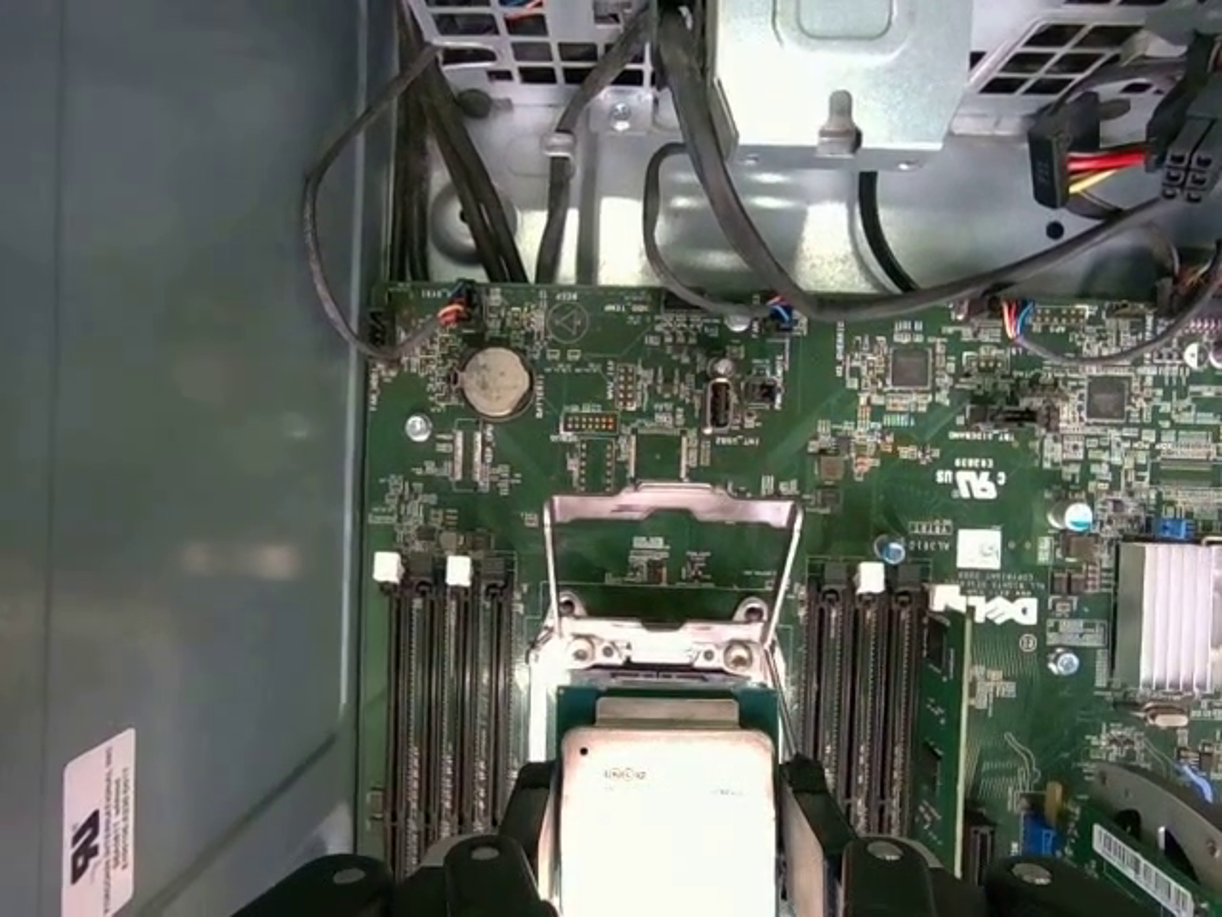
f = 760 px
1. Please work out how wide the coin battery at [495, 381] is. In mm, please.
21 millimetres
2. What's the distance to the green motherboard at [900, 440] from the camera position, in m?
0.224 metres
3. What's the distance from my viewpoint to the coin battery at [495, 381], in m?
0.221 metres
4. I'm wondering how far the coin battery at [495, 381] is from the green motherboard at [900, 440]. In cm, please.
12.1 centimetres
